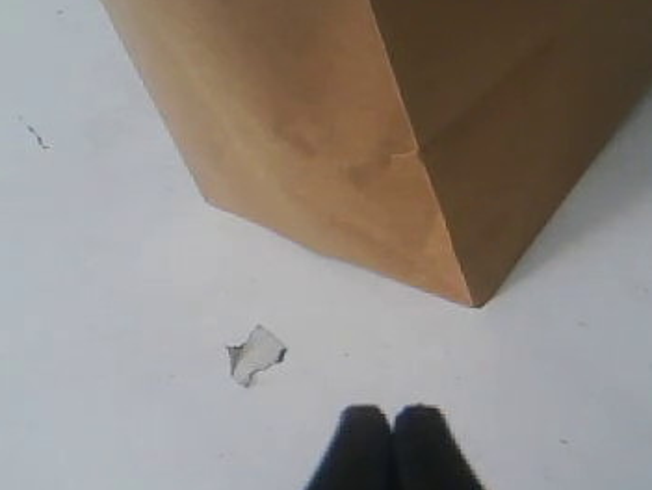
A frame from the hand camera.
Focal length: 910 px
From the viewpoint of this photo, the surface at [125, 130] is 44.8 cm away.
The depth of the surface at [160, 476] is 29.5 cm.
In camera coordinates, the surface at [539, 60] has a depth of 29.0 cm.
Measured from the camera, the surface at [234, 69] is 28.3 cm away.
